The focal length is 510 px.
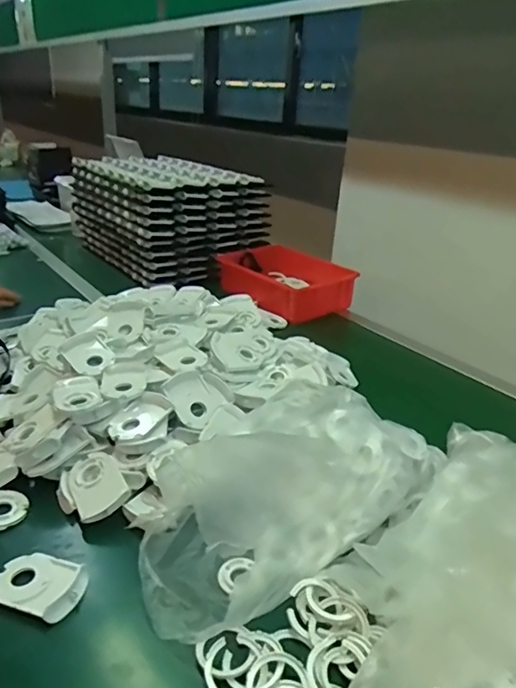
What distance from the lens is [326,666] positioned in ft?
1.390

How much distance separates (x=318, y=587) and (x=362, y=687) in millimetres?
103

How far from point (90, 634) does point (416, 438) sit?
16.09 inches

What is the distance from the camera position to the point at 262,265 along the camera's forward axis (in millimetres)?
1396

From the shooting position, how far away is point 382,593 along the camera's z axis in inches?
18.48

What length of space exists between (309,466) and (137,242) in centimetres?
84.4

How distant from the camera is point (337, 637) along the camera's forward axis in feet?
1.467

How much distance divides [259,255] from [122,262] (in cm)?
36.5

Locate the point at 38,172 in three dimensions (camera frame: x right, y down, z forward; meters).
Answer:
(-1.040, -0.812, 2.428)

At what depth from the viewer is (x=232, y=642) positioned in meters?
0.442

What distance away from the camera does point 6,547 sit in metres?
0.522

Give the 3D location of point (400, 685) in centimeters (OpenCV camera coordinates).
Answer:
(10.4, 25.0, 37.6)

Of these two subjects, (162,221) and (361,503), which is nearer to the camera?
(361,503)

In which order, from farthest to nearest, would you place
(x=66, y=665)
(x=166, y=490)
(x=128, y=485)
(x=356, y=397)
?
1. (x=356, y=397)
2. (x=128, y=485)
3. (x=166, y=490)
4. (x=66, y=665)

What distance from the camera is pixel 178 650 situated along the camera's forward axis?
439 millimetres

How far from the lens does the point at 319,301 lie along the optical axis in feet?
3.850

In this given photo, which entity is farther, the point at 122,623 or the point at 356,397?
the point at 356,397

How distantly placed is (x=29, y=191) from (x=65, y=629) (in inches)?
94.29

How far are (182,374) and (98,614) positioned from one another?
31.0 centimetres

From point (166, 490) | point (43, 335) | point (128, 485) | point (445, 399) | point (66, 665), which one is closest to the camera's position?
point (66, 665)

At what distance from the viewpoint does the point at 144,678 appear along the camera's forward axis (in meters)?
0.416

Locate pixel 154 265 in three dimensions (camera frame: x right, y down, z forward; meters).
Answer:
(-0.257, -0.194, 1.269)

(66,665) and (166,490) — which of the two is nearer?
(66,665)
